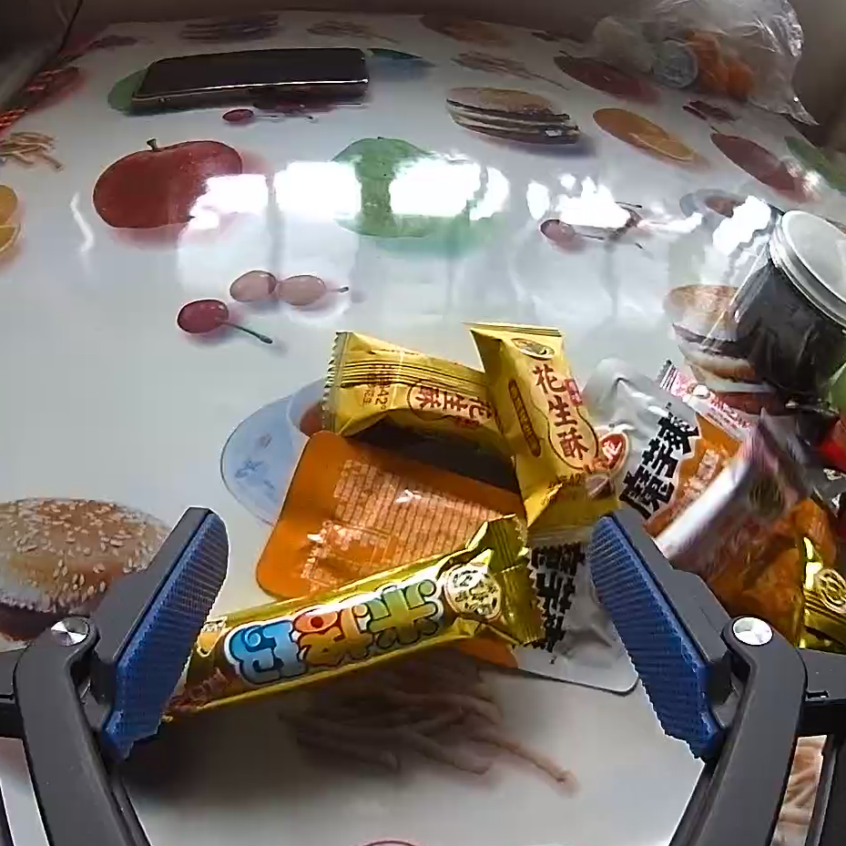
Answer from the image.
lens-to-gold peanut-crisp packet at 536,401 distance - 16.4 cm
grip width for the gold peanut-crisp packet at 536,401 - 2.6 cm
